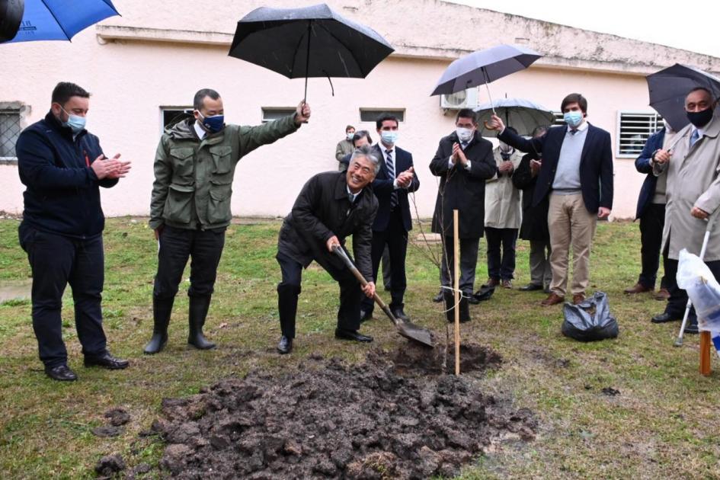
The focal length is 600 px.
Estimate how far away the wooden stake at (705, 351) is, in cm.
419.9
